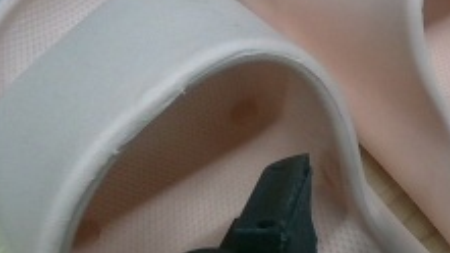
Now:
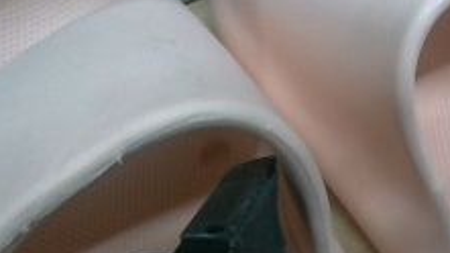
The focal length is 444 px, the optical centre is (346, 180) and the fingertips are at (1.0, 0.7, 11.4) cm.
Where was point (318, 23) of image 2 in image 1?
out of view
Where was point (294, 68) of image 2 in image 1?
[310, 24]
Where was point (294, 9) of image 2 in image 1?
out of view
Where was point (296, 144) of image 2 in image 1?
[326, 81]
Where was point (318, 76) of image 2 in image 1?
[334, 27]
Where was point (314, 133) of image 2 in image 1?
[338, 78]
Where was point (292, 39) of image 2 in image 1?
out of view
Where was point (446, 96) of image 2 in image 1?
out of view
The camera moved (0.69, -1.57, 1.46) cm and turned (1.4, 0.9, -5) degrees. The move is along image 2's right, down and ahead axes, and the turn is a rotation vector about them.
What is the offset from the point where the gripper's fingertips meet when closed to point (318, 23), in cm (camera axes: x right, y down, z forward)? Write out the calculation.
Match in image 1: out of view, so can't triangulate
Depth by eye ~ 12.1 cm
Right of the camera = (x - centre x) * depth / focal length = (318 - 346) * 12.1 / 444 = -0.8 cm
Down from the camera = (y - centre y) * depth / focal length = (23 - 180) * 12.1 / 444 = -4.3 cm
From the fingertips = (right, down, depth) - fingertips = (-0.8, -4.3, 12.1) - (1.0, 0.7, 11.4) = (-1.8, -5.0, 0.7) cm
Between the fingers? no
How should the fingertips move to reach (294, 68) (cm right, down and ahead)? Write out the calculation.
Match in image 1: (310, 24)
Lens distortion: small
With the camera's turn undone = (310, 24) rotated by (-1.4, -0.9, 5) degrees = (316, 33)
Disparity in y = 33 - 68 = -35 px
Pixels from centre = 33 - 180 = -147 px
Depth = (focal length * move down - pixels from centre * move ahead) / disparity = (444 * (-1.57) - (-147) * 1.46) / (-35) = (-697.08 - (-214.62)) / (-35) = -482.46 / (-35) = 13.8 cm
Right of the camera = (x - centre x) * depth / focal length = (294 - 346) * 13.8 / 444 = -1.6 cm
Down from the camera = (y - centre y) * depth / focal length = (68 - 180) * 13.8 / 444 = -3.5 cm
From the fingertips = (right, down, depth) - fingertips = (-1.6, -3.5, 13.8) - (1.0, 0.7, 11.4) = (-2.6, -4.2, 2.4) cm
Between the fingers? no
